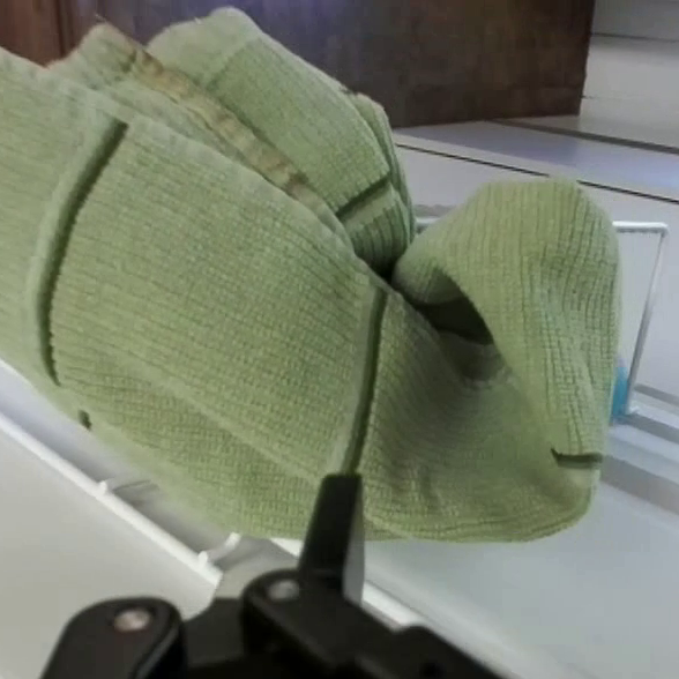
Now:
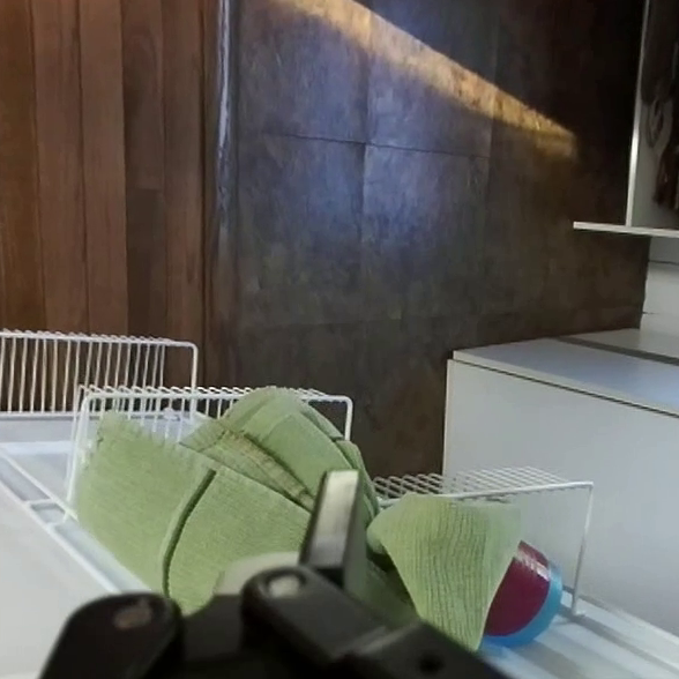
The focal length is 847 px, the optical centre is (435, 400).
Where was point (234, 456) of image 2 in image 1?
[161, 103]
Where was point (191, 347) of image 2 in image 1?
hidden
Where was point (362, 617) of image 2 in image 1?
on the gripper
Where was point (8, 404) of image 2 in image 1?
out of view
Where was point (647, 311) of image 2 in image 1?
[587, 94]
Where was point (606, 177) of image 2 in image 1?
out of view
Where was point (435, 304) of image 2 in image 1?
[356, 69]
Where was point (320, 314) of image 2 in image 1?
hidden
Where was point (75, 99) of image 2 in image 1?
out of view
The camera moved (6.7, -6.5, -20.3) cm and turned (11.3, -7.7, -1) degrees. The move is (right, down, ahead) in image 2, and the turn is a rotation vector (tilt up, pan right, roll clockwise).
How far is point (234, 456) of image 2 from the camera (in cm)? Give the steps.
Same point in image 1: (161, 103)
Lens distortion: small
Corrected for the turn = (161, 103) rotated by (-11.3, 7.7, 1) degrees = (295, 284)
Parallax in y = 284 - 456 = -172 px
Pixels from centre = 284 - 400 = -116 px
Depth = (focal length * move down - pixels from centre * move ahead) / parallax = (847 * (-6.5) - (-116) * (-20.3)) / (-172) = (-5505.5 - 2354.8) / (-172) = -7860.3 / (-172) = 45.7 cm
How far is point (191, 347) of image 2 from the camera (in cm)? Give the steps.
Same point in image 1: hidden, so can't triangulate
Depth: about 128.2 cm
